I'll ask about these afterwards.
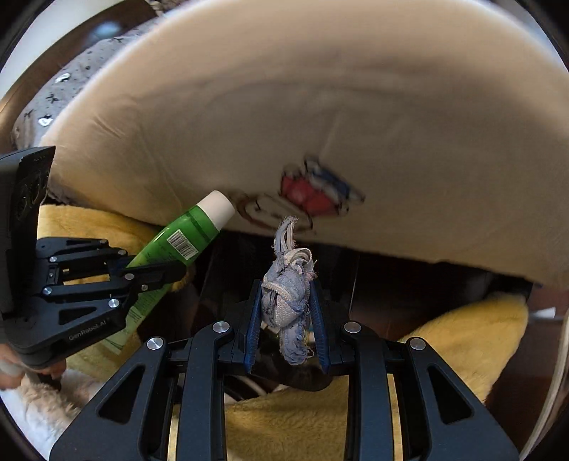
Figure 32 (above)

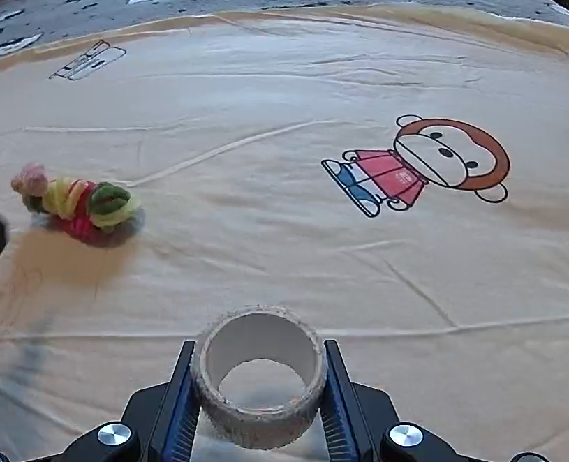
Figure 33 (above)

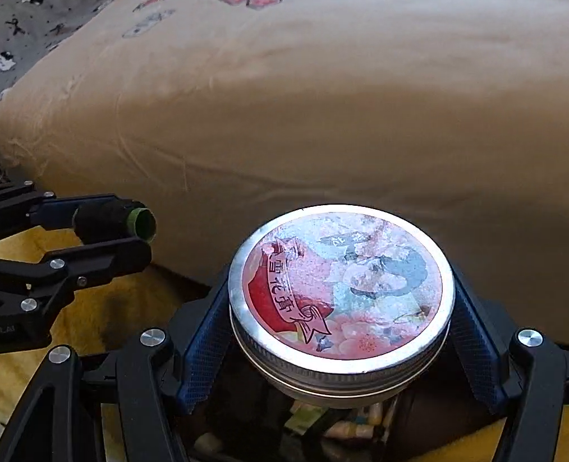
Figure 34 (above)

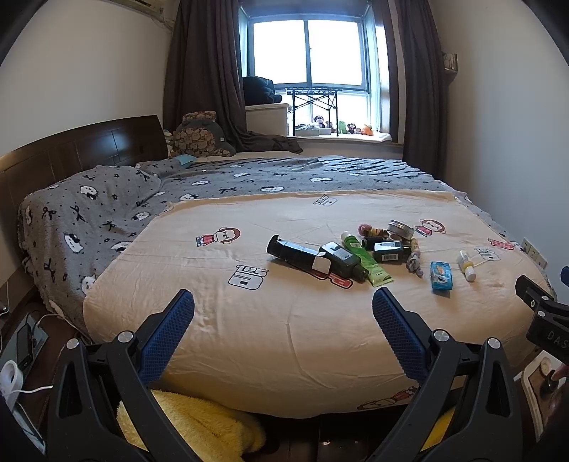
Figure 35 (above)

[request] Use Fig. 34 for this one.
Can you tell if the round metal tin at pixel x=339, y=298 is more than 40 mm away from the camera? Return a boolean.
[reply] true
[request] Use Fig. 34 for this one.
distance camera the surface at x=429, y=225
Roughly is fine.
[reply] That's 169 mm.
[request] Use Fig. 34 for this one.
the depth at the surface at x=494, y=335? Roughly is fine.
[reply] Looks like 72 mm.
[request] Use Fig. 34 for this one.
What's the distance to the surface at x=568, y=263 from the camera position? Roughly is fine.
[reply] Depth: 141 mm.
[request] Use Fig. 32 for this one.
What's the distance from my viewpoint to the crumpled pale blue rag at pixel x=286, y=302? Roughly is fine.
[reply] 99 mm or so.
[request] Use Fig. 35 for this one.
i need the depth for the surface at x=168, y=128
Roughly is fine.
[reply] The surface at x=168, y=128 sits about 1678 mm away.
